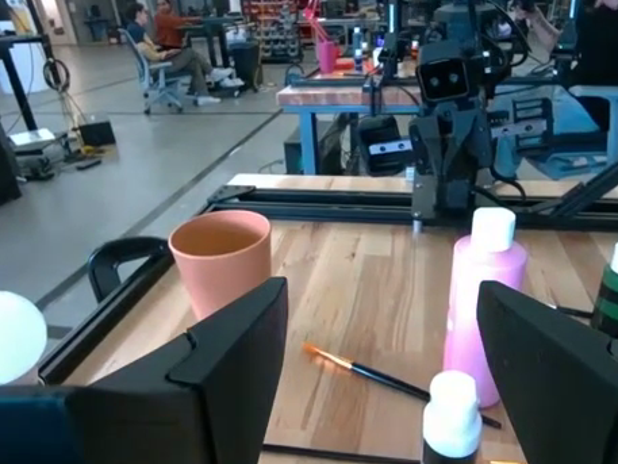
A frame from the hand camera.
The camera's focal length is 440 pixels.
From the camera, how far is the surface at <7, 200>? Tell me briefly. -> I'd say 10.5 feet.
20 feet — is the surface at <99, 126> closer than that to the camera? (yes/no) -> yes
how far away is the surface at <123, 329> from the camera in this shot
Tell me briefly. -> Close to 1.6 feet.
camera to the surface at <286, 43> distance pls
Tell me briefly. -> Roughly 18.6 feet from the viewpoint.
What's the distance to the surface at <81, 236> from the camera position? Tell me briefly. -> The surface at <81, 236> sits about 8.7 feet away.
Camera distance of the surface at <496, 382>? Tell me briefly. -> Estimated at 0.3 feet.
